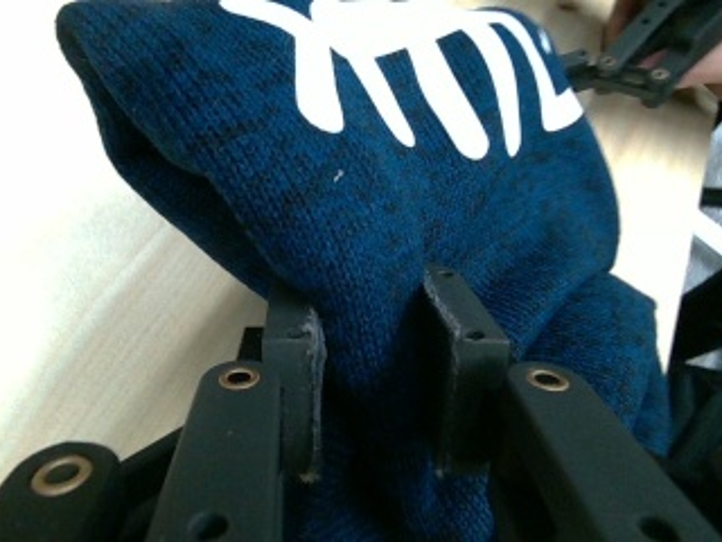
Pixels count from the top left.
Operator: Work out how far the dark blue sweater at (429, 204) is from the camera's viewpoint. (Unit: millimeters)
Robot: 124 mm.
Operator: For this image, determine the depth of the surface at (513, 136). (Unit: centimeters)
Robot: 17 cm.
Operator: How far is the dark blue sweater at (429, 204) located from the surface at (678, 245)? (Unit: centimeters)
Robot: 23 cm.
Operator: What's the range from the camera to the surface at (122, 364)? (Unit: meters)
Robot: 0.16 m.
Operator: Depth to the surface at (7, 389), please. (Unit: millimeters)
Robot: 142 mm.
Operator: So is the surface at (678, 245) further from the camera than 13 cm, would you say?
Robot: Yes.
